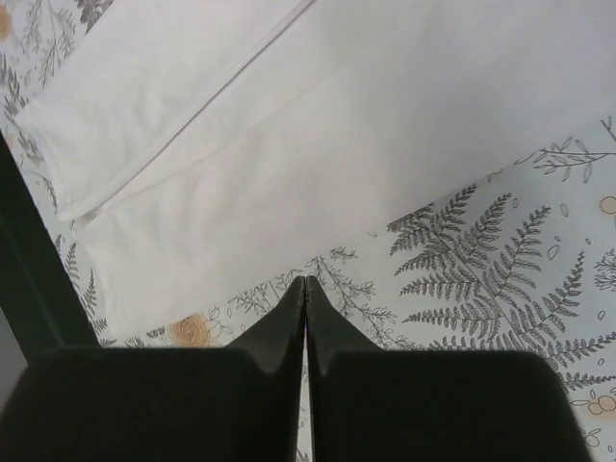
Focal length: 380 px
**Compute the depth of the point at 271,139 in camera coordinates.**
Approx. 24.7 centimeters.

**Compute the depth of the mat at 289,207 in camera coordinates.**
Approx. 25.1 centimeters.

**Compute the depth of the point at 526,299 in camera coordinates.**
Approx. 20.5 centimeters.

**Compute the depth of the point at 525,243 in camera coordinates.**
Approx. 20.1 centimeters.

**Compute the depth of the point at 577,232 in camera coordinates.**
Approx. 19.1 centimeters.

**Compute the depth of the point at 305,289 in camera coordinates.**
Approx. 13.4 centimeters.

